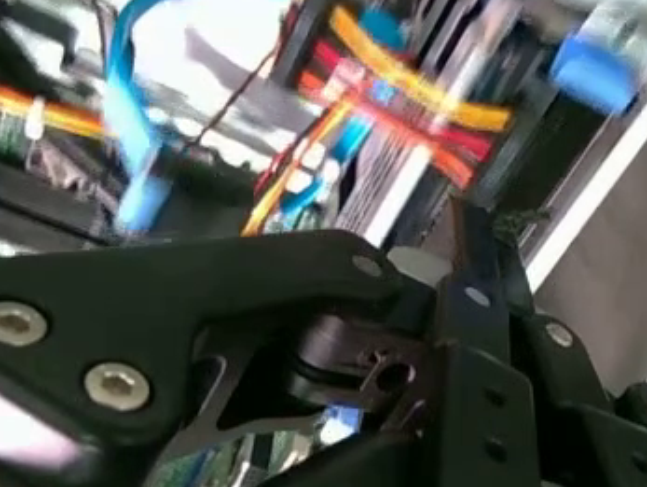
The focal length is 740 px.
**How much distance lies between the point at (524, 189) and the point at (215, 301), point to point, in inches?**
3.9 inches

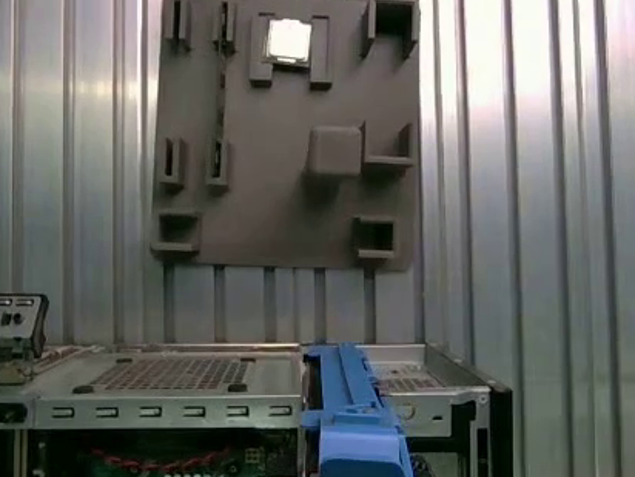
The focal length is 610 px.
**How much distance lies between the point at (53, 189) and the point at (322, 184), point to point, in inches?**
8.4 inches

